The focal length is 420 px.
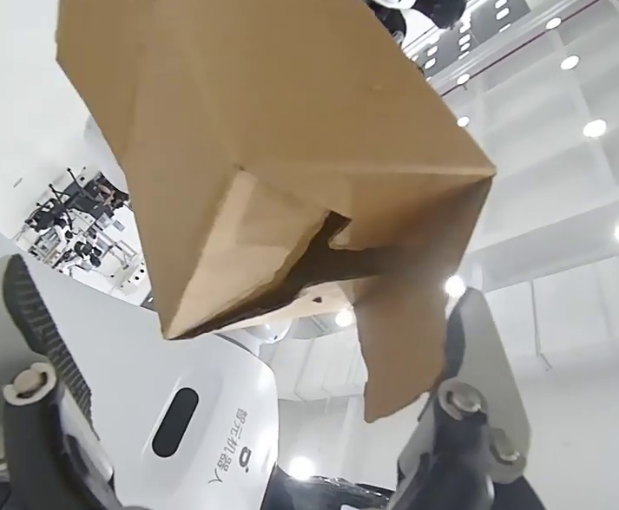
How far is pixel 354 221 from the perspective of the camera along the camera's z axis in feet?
0.385

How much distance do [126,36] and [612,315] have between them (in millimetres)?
5670

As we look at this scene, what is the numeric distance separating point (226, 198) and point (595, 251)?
6350 millimetres

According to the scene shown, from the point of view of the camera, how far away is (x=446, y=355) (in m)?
0.107

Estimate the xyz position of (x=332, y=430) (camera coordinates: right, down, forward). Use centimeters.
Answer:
(32.8, 249.8, 587.1)

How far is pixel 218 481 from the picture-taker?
0.367m

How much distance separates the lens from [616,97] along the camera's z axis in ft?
20.136

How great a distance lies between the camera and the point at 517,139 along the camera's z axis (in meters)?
6.856

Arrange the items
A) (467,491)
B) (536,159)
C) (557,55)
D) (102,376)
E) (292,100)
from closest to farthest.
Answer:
(467,491) → (292,100) → (102,376) → (536,159) → (557,55)

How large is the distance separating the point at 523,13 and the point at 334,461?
7.796m

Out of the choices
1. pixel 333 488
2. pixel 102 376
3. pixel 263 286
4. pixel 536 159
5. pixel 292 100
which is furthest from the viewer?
pixel 536 159

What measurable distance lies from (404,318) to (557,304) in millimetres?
5805

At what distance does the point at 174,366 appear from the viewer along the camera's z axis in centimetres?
40.8

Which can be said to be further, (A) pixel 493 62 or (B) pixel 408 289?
(A) pixel 493 62

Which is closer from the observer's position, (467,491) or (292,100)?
(467,491)

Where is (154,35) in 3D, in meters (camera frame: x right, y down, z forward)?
(-0.041, -0.059, 0.108)

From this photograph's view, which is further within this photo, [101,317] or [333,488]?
[333,488]

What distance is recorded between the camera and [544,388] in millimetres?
4688

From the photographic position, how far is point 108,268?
20.595 ft

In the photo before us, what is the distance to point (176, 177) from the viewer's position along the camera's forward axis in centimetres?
10.7

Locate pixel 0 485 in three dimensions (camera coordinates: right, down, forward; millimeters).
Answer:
(-62, 47, 72)

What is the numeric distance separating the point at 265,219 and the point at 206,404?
347 millimetres

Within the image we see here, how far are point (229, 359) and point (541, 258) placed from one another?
6.092 metres
